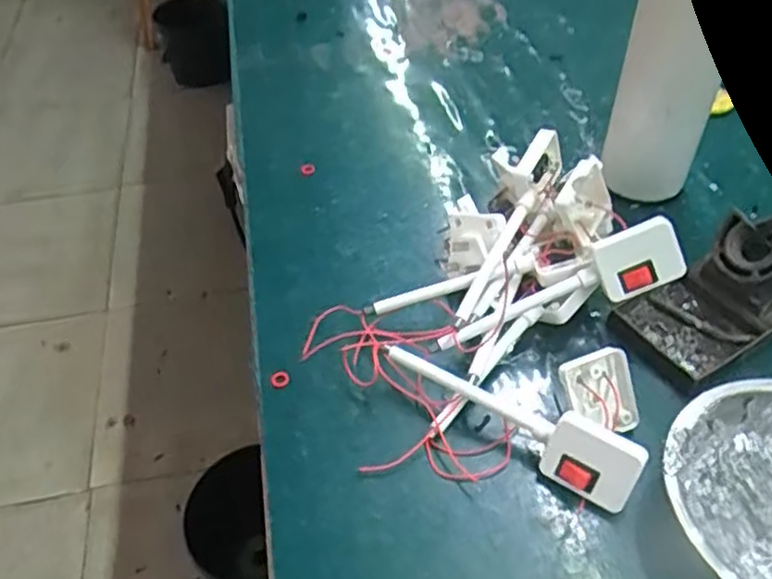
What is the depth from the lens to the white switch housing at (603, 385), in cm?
39.6
